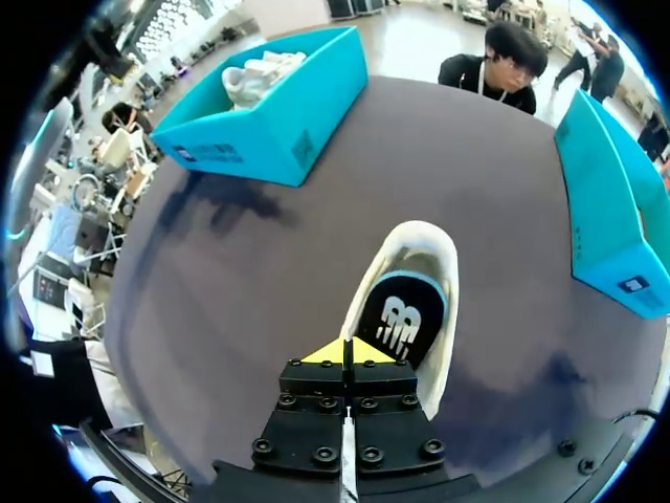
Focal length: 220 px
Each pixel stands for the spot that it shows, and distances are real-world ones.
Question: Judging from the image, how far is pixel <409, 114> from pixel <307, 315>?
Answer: approximately 347mm

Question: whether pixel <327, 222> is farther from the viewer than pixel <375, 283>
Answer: yes

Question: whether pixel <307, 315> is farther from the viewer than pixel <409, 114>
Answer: no

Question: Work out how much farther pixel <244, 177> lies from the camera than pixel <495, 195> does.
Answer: approximately 89mm

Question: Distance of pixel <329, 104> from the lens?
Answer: approximately 272mm

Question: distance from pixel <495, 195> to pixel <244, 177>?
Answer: approximately 388mm

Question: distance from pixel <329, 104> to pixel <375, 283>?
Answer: approximately 282mm

